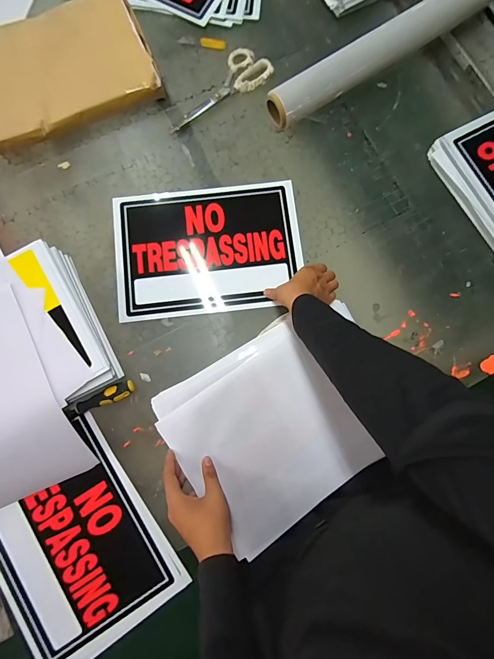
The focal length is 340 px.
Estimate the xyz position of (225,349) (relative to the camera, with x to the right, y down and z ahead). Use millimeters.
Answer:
(-39, 37, 628)

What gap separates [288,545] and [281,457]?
0.402ft

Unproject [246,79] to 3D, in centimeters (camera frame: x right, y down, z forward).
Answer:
(-0.1, -52.4, 72.2)

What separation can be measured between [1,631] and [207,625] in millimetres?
403

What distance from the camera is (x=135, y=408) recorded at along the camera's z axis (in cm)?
60.7

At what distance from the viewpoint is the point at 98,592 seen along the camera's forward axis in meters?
0.56

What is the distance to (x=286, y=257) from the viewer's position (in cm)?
66.3

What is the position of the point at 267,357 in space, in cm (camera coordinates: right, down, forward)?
(3.4, 4.6, 56.8)

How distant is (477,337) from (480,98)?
52.6cm

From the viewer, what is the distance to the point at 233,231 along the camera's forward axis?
0.67 metres

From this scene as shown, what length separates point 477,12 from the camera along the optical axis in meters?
0.76

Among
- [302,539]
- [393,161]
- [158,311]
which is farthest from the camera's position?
[393,161]

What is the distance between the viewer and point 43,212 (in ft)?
2.23

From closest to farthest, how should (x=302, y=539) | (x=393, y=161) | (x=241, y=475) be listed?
(x=302, y=539) → (x=241, y=475) → (x=393, y=161)

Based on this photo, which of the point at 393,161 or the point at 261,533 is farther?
the point at 393,161

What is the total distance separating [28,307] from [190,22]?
711mm

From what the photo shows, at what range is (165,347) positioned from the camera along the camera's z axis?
24.92 inches

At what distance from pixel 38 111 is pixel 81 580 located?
0.86 m

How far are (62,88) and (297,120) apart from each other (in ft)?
1.56

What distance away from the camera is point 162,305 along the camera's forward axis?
25.57 inches

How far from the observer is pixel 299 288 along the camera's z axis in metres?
0.53

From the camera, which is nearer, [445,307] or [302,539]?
[302,539]
